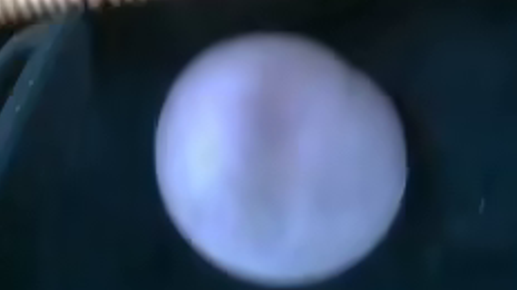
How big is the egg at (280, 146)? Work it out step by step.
True size ≈ 6.7 cm
Edges: (280, 34), (280, 284)
Size in pixels = 284 - 34 = 250 px
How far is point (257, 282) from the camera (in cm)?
22.6
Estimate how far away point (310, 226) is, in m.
0.18
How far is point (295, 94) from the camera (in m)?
0.18
